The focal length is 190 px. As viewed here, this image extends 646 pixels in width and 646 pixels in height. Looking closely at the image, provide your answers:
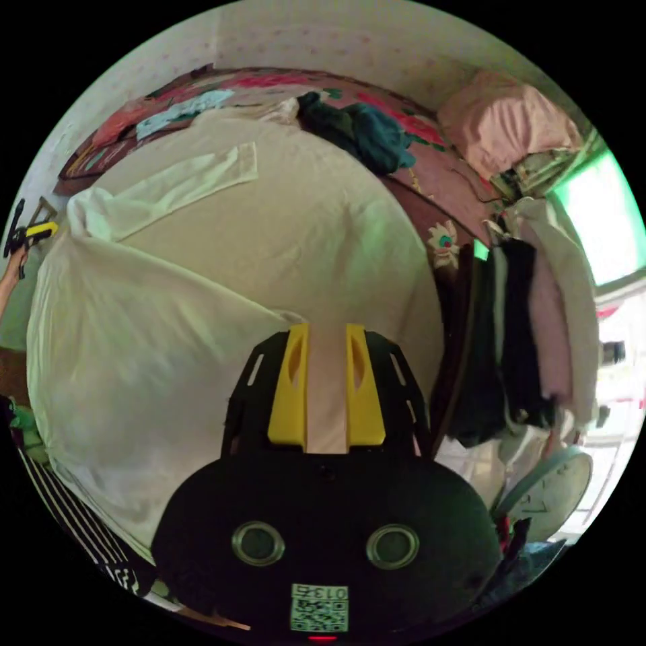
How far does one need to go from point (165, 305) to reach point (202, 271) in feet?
0.19

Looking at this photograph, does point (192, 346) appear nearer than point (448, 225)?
Yes

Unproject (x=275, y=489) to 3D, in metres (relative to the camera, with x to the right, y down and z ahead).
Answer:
(-0.013, 0.044, 0.040)

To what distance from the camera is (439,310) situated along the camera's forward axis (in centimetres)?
23.5

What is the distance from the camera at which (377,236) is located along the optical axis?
0.23 metres

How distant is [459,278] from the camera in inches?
9.53

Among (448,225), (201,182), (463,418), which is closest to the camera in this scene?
(463,418)

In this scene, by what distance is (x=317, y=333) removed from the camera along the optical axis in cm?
19.7

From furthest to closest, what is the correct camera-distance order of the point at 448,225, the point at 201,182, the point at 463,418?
the point at 448,225 > the point at 201,182 > the point at 463,418

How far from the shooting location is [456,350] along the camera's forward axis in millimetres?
202

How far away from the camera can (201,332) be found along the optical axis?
0.17 metres

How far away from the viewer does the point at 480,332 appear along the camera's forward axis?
0.18m

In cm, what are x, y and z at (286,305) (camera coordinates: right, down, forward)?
(-4.0, -2.4, 19.5)

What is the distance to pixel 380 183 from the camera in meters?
0.26

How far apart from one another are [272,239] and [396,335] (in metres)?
0.19

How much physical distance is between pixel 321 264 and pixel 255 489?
0.21 metres

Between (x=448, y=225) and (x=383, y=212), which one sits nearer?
(x=383, y=212)

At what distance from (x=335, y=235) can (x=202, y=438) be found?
0.28 m

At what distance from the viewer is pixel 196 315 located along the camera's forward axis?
0.17 meters

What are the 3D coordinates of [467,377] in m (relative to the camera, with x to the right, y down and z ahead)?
(0.162, 0.055, 0.174)

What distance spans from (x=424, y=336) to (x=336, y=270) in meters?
0.14

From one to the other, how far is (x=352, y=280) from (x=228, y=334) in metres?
0.15

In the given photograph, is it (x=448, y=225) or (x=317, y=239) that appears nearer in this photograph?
(x=317, y=239)
